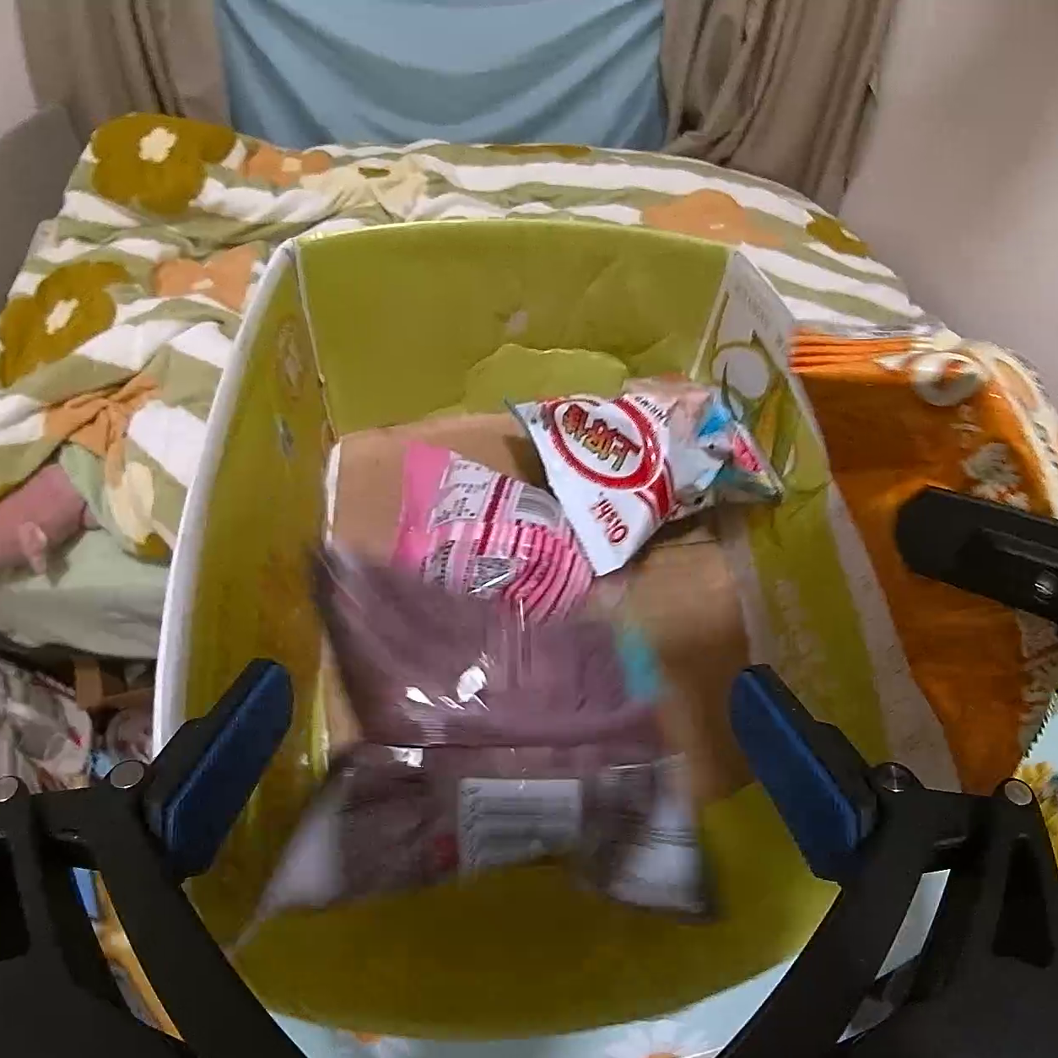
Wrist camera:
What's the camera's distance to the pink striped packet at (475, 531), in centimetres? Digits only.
20.2
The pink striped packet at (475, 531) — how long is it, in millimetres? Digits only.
83
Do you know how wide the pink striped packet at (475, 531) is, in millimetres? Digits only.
51
